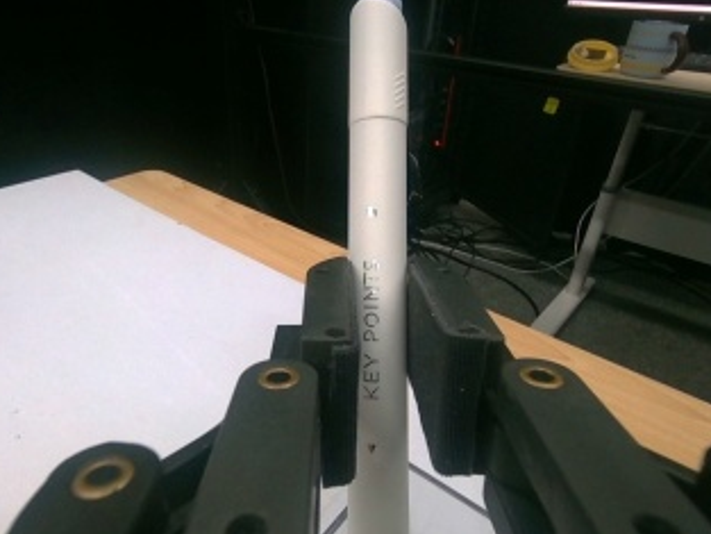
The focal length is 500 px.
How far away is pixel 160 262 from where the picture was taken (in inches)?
16.11

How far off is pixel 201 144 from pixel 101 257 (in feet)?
3.404

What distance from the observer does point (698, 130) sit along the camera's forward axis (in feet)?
4.800

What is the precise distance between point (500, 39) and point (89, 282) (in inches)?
71.26

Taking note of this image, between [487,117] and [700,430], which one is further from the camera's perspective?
[487,117]

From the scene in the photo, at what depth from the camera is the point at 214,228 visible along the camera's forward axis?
20.15 inches

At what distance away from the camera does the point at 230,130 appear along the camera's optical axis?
4.748ft

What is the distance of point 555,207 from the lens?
69.48 inches

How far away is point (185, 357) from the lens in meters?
0.311

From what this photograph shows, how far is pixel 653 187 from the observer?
1.561 metres

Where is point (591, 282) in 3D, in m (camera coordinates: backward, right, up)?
(-1.754, 0.812, -0.055)

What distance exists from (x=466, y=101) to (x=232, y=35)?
109.0 cm

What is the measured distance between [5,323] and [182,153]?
106.8cm

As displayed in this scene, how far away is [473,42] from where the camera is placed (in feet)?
6.211

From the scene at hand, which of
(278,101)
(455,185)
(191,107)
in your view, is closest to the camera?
(191,107)

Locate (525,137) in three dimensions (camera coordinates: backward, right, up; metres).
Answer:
(-1.816, 0.609, 0.466)

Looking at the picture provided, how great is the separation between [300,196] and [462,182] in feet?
2.863

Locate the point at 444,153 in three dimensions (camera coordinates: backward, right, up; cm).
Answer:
(-219.9, 38.5, 49.9)

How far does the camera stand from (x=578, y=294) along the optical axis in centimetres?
169.9

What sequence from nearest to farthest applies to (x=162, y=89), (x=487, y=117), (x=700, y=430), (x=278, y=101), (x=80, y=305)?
1. (x=700, y=430)
2. (x=80, y=305)
3. (x=162, y=89)
4. (x=278, y=101)
5. (x=487, y=117)

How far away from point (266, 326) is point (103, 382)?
111 millimetres

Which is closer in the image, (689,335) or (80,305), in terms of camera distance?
(80,305)

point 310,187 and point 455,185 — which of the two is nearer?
point 310,187
